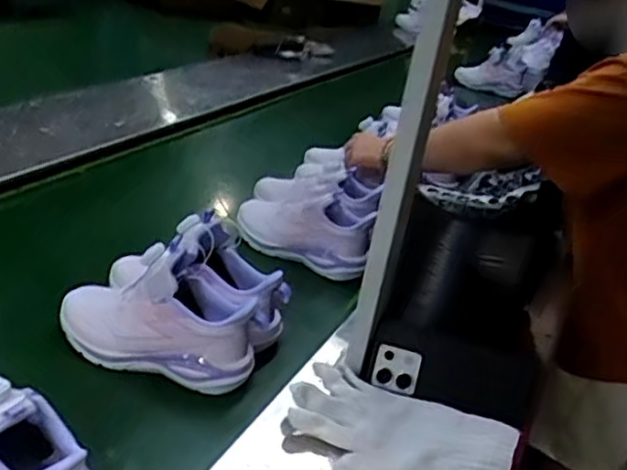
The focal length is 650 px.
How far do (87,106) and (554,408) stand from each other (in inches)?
39.60

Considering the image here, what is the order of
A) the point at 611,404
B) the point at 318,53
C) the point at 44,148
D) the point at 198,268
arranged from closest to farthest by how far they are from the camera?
1. the point at 198,268
2. the point at 611,404
3. the point at 44,148
4. the point at 318,53

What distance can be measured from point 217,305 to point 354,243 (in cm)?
26.5

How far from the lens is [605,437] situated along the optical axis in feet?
3.344

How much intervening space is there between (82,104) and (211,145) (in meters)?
0.334

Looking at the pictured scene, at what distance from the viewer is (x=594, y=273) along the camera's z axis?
0.864m

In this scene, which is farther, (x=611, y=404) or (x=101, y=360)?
(x=611, y=404)

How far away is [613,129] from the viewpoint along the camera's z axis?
74.8 centimetres

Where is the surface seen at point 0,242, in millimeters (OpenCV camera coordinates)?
(-437, 11, 904)

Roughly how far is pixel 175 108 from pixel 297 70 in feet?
2.711

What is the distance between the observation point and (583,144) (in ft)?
2.567

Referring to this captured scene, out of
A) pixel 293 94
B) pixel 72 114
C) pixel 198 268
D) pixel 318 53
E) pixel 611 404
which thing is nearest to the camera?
pixel 198 268

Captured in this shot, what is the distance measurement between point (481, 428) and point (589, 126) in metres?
0.371

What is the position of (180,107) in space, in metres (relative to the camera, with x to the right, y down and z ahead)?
(-0.346, -0.333, 1.690)

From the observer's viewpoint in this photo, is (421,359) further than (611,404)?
No

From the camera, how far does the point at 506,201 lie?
674 mm

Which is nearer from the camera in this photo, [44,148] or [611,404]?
[611,404]

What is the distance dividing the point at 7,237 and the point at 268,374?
44.4 cm

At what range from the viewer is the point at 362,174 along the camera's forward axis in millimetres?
1110

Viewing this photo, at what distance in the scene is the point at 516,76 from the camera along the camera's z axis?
230.3 cm

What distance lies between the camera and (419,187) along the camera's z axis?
0.706 meters

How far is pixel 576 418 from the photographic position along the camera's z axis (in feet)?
3.316

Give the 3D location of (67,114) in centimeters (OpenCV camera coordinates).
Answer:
(-46.9, -22.9, 123.3)
